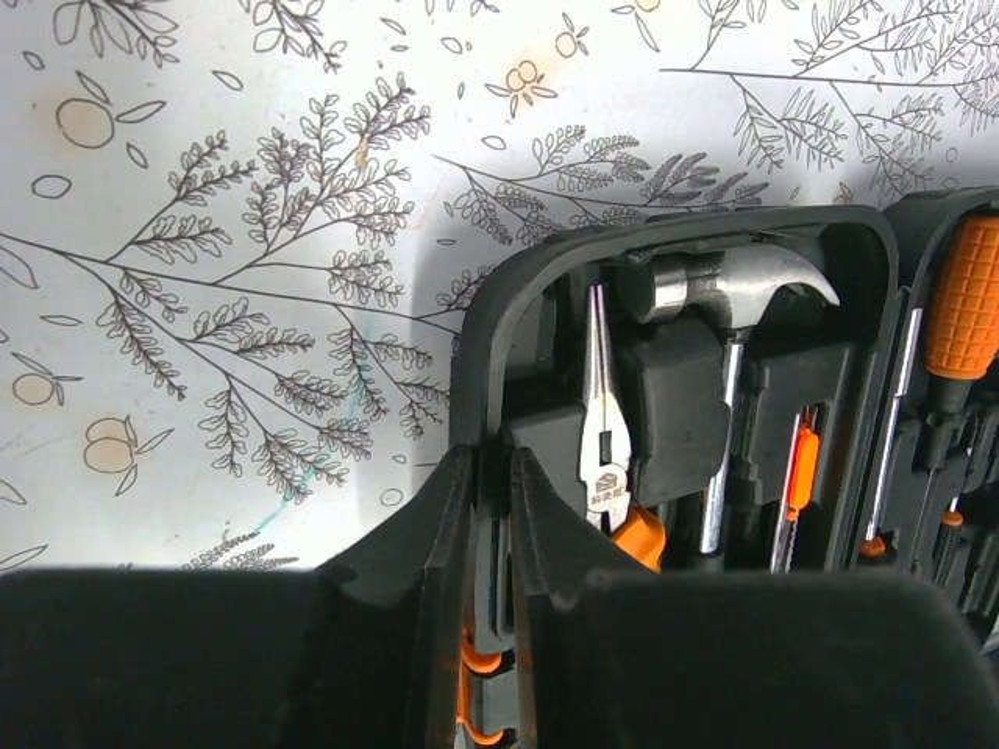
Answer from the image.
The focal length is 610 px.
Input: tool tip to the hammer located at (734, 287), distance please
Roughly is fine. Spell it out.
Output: Eight centimetres.
